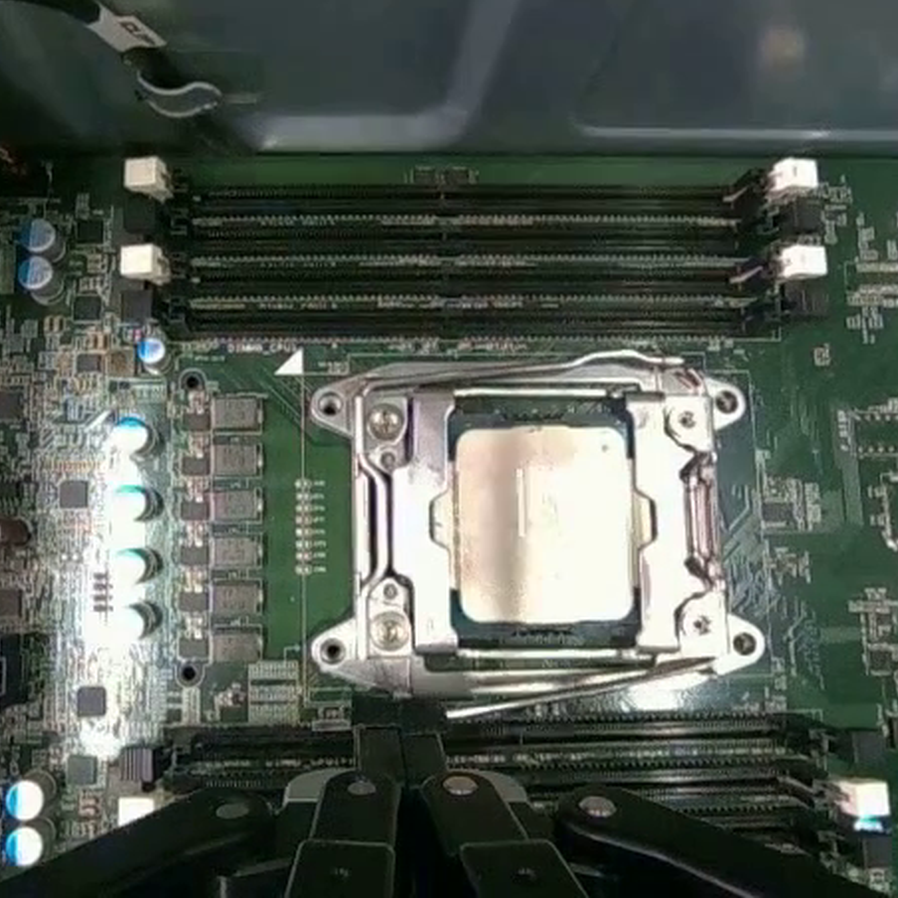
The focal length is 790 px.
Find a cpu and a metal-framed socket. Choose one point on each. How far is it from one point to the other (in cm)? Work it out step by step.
Cpu: pixel (543, 521), depth ≈ 17.7 cm
Metal-framed socket: pixel (384, 521), depth ≈ 17.9 cm
Offset in the image plane ≈ 3.6 cm
Depth offset = 17.9 − 17.7 = 0.2 cm
Straight-line distance = √(offset in the image plane² + depth offset²) = √(3.6² + 0.2²) = 3.6 cm
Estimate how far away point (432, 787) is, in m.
0.113
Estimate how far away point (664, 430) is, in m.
0.183
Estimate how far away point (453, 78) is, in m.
0.171
